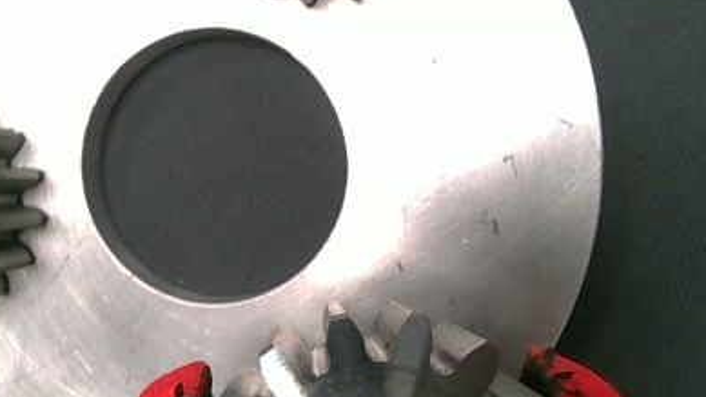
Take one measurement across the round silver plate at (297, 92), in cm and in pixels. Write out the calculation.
Actual size ≈ 10.8 cm
Edges: (23, 164), (574, 20)
Apparent size = √((574 - 23)² + (164 - 20)²) = 570 px
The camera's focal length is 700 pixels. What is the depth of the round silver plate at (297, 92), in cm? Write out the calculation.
Distance from the camera = focal length · actual size / apparent size = 700 · 10.8 / 570 = 13.3 cm
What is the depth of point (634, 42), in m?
0.127
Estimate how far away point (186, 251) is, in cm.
14.0
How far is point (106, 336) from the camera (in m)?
0.137
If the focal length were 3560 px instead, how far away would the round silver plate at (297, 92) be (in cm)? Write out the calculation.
Distance from the camera = focal length · actual size / apparent size = 3560 · 10.8 / 570 = 67.5 cm
